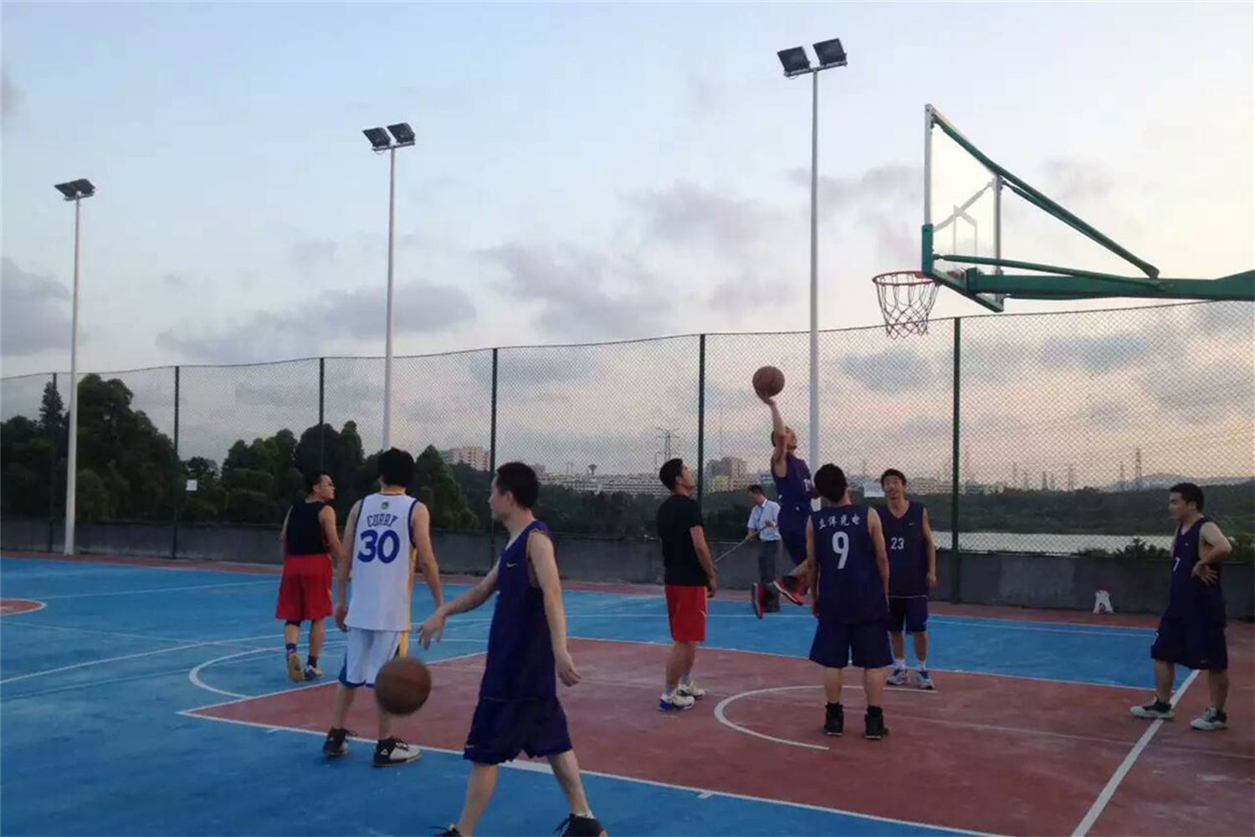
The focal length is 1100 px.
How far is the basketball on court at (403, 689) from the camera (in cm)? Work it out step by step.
Edges: (403, 656), (403, 716)
Actual size ≈ 29.0 cm
Apparent size = 716 - 656 = 60 px
Distance from the camera = focal length · actual size / apparent size = 1100 · 29.0 / 60 = 531.7 cm
